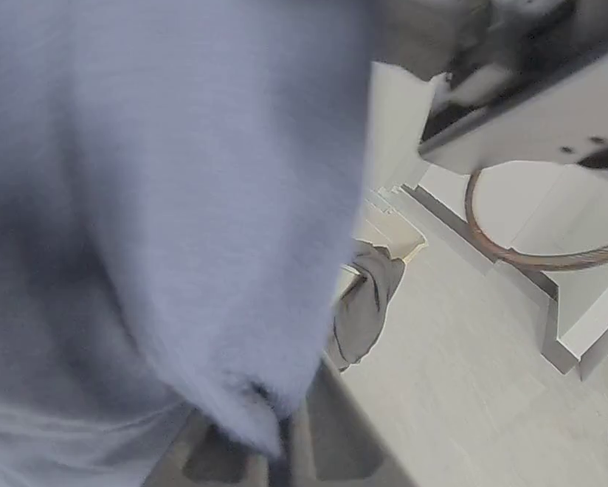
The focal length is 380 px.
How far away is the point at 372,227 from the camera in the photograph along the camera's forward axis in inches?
36.14

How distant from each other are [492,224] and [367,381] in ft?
5.569

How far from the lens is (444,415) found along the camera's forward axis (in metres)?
0.980

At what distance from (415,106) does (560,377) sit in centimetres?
137.4

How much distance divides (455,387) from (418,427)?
10.52 inches

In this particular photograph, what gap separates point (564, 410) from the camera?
4.258 ft

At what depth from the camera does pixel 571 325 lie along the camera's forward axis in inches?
60.11

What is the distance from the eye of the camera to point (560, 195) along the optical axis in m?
2.053

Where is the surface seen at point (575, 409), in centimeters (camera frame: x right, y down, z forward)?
(105.5, 70.9, 134.9)

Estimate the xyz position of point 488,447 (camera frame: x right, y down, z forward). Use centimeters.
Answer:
(48.4, 56.0, 95.8)

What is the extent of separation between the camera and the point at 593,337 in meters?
1.459

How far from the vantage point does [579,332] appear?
4.883ft

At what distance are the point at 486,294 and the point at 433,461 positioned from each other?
114.9 cm

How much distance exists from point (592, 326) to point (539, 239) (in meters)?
0.858

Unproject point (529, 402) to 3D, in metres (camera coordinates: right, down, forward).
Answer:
(0.763, 0.579, 1.232)

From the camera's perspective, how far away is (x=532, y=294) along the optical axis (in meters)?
2.206

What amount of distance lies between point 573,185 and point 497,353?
125.8 cm

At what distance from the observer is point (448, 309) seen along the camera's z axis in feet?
4.853
